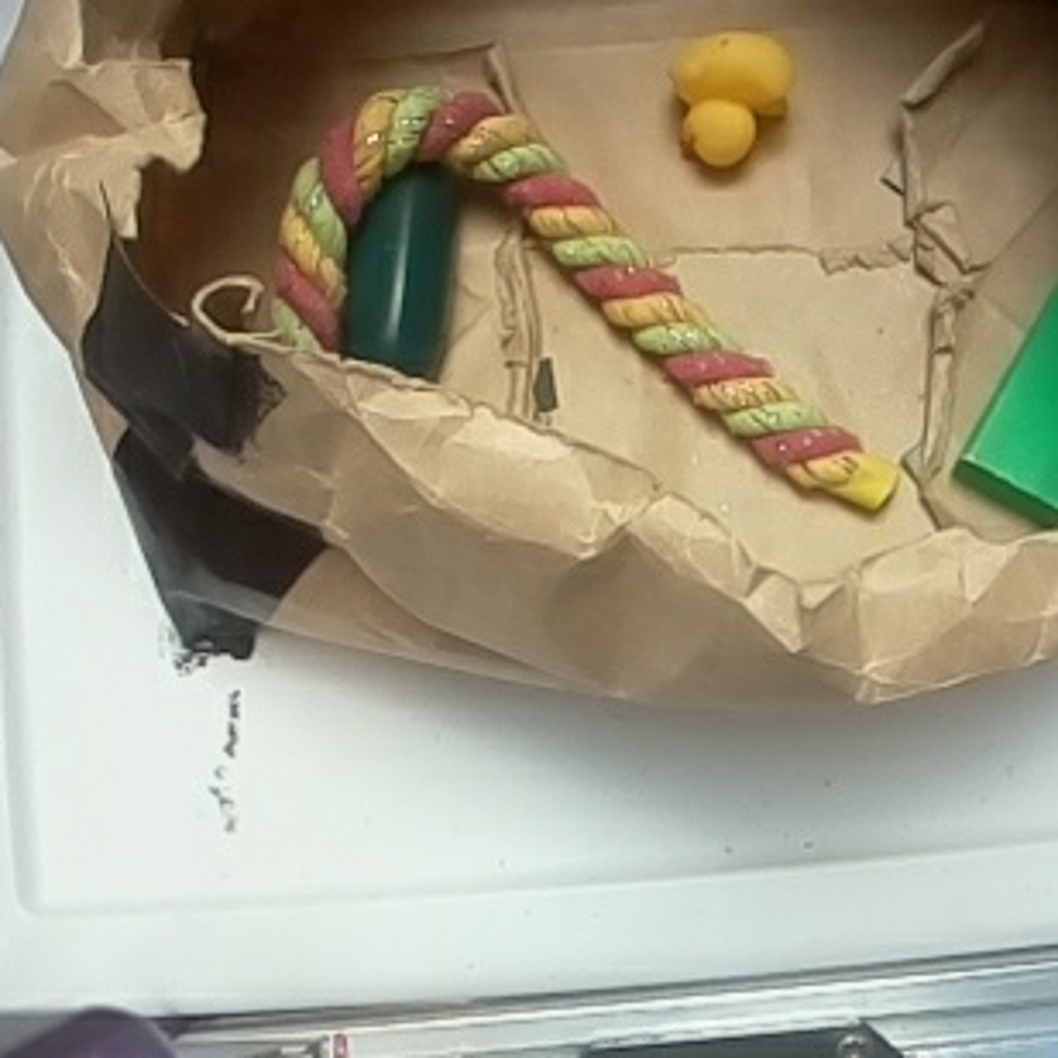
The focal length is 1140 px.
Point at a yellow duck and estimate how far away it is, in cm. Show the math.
Pixel: (733, 77)
Edge pixels: (731, 32), (731, 166)
Size in pixels = 166 - 32 = 134 px
Real size ≈ 3.3 cm
Depth = focal length * real size / size in pixels = 1140 * 3.3 / 134 = 28.1 cm
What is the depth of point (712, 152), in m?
0.292
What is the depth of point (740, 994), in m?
0.286
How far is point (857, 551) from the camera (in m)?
0.290
